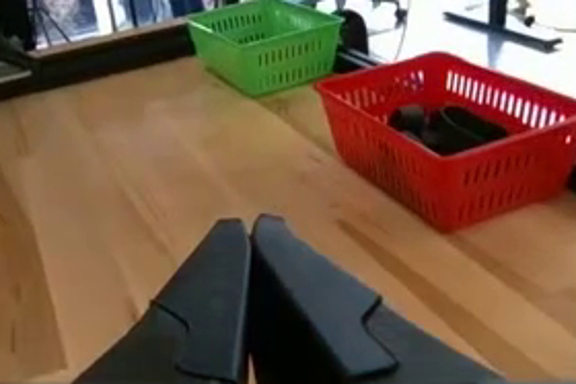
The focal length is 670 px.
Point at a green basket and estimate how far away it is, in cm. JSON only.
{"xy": [252, 58], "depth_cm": 60.7}
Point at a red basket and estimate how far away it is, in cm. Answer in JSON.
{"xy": [457, 189], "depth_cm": 37.3}
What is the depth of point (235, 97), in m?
0.64
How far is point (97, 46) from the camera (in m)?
0.80
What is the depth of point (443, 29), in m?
3.31
